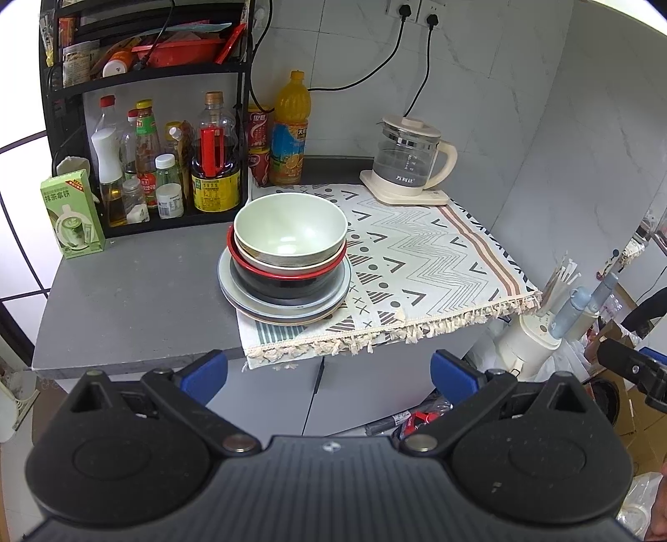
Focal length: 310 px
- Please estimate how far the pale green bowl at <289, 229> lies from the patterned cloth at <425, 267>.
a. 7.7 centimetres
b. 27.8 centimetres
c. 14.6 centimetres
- b
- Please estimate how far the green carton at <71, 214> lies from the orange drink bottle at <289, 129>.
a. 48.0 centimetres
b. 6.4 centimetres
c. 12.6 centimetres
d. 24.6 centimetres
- a
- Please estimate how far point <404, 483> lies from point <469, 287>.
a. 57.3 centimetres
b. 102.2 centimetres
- a
